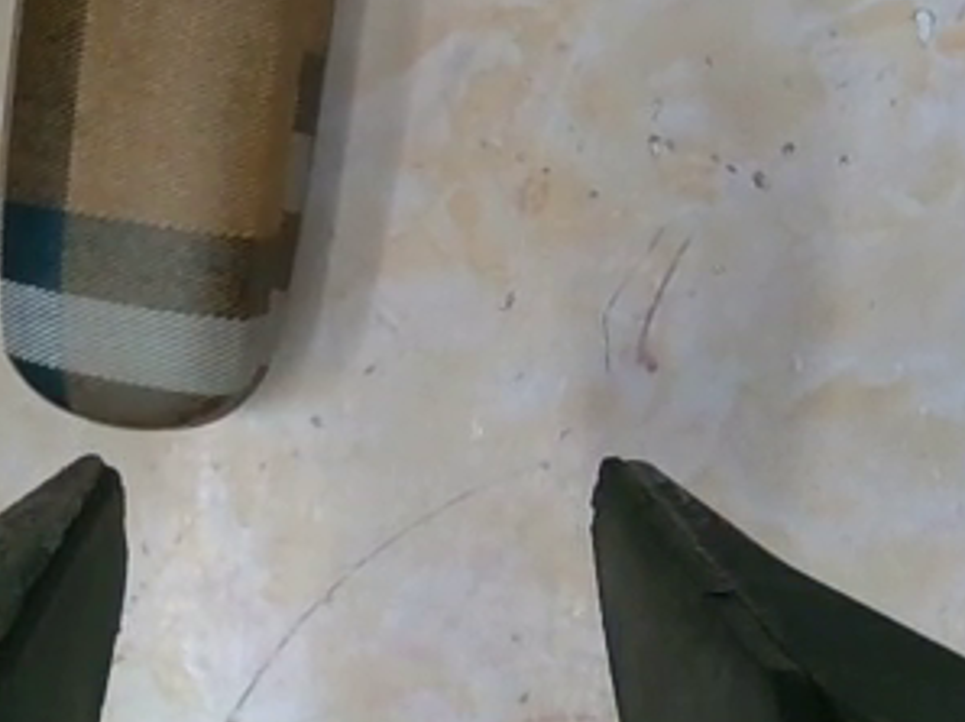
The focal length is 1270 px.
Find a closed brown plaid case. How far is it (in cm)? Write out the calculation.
Pixel: (173, 24)
Edges: (17, 9), (329, 52)
Apparent size = √((329 - 17)² + (52 - 9)²) = 315 px
Physical size ≈ 6.3 cm
Distance from the camera = focal length × physical size / apparent size = 1270 × 6.3 / 315 = 25.4 cm
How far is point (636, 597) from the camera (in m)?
0.126
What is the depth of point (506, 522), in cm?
26.0
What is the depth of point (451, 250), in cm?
26.2
